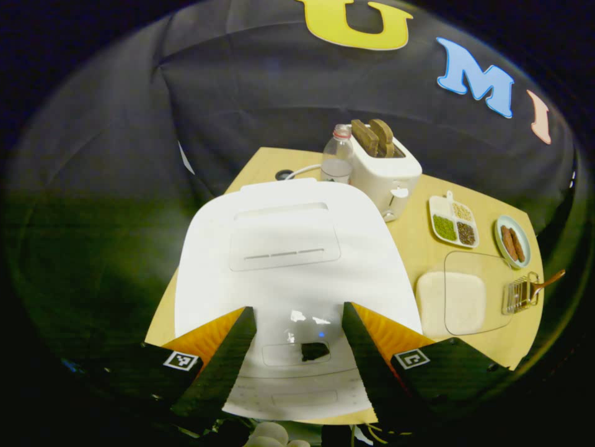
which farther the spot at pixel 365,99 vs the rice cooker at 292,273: The spot at pixel 365,99.
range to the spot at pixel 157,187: 64.0 cm.
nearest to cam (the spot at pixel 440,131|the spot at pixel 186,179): The spot at pixel 440,131.
